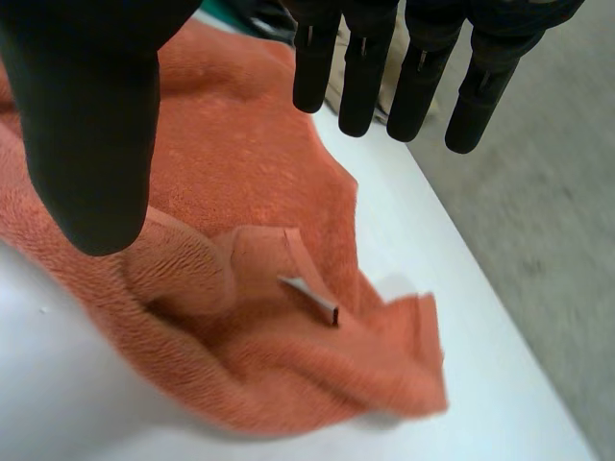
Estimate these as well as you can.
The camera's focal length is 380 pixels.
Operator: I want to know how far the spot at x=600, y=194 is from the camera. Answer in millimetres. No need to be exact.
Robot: Around 530 millimeters
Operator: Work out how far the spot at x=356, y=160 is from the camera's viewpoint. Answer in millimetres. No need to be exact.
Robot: Around 533 millimeters
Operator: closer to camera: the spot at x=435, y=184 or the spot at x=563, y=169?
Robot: The spot at x=563, y=169
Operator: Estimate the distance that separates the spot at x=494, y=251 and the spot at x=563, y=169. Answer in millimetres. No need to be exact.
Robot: Around 160 millimeters
